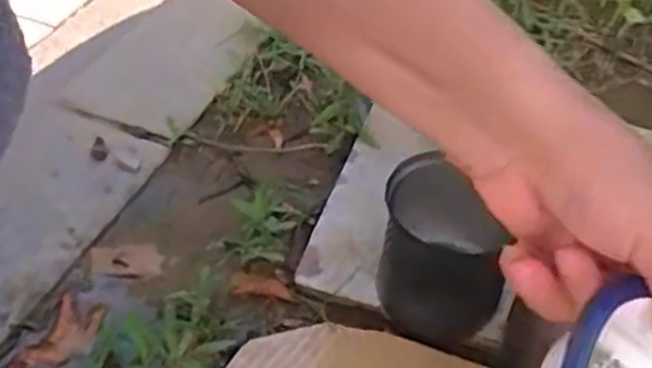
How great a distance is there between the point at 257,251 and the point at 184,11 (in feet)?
1.28

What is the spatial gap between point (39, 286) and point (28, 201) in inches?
3.93

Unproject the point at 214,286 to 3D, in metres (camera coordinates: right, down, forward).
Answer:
(-0.090, 0.083, 0.627)

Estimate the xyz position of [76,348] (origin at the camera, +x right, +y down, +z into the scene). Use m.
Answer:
(-0.192, 0.126, 0.601)

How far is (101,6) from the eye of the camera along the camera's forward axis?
1230 millimetres

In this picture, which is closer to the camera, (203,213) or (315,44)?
(315,44)

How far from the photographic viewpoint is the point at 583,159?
0.28 metres

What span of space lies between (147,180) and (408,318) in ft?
0.94

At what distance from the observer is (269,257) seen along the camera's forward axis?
64.6 centimetres

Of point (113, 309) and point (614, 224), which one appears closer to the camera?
point (614, 224)

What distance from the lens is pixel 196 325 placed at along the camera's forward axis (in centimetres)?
59.0

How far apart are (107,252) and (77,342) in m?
0.09

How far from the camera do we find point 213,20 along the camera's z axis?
897mm

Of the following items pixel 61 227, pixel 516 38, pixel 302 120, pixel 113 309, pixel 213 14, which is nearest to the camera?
pixel 516 38

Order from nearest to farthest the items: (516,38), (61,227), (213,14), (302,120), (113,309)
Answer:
(516,38) < (113,309) < (61,227) < (302,120) < (213,14)

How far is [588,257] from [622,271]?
0.043ft

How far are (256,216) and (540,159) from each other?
39.9cm

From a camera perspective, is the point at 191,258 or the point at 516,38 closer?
the point at 516,38

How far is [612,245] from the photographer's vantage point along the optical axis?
284mm

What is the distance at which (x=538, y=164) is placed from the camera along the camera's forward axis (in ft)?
0.94

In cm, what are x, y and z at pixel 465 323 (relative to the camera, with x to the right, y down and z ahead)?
(10.7, 10.6, 58.7)

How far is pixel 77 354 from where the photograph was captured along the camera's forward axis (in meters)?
0.60

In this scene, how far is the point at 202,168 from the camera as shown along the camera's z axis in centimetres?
74.7
